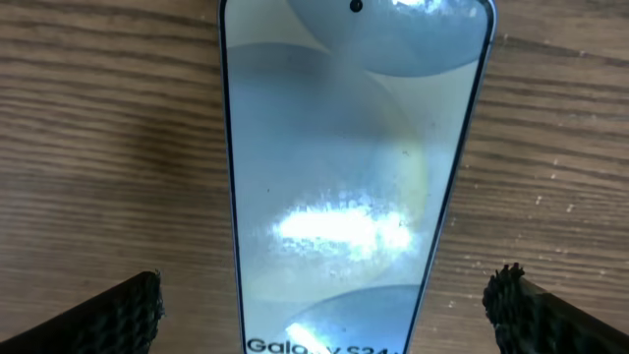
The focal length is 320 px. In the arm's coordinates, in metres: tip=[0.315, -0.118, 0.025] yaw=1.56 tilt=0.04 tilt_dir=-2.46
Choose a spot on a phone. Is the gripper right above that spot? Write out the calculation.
Phone: at (352, 73)
Going straight down, the gripper lands at: (315, 237)
Error right in the picture: about 0.010 m
Error up in the picture: about 0.059 m
Picture right, in the arm's axes = (cos(yaw), sin(yaw)) = (cos(1.56), sin(1.56)) = (0.011, 1.000)
Picture up, in the arm's axes = (-sin(yaw), cos(yaw)) = (-1.000, 0.011)
Move = error right * picture right + error up * picture up = 0.010 * (0.011, 1.000) + 0.059 * (-1.000, 0.011) = (-0.059, 0.011) m
Target = tip + move = (0.315, -0.118) + (-0.059, 0.011) = (0.256, -0.107) m
Length of the move = sqrt((-0.059)^2 + 0.011^2) = 0.060 m
Lined up (within 0.02 m)? 0.060 >= 0.02, so no
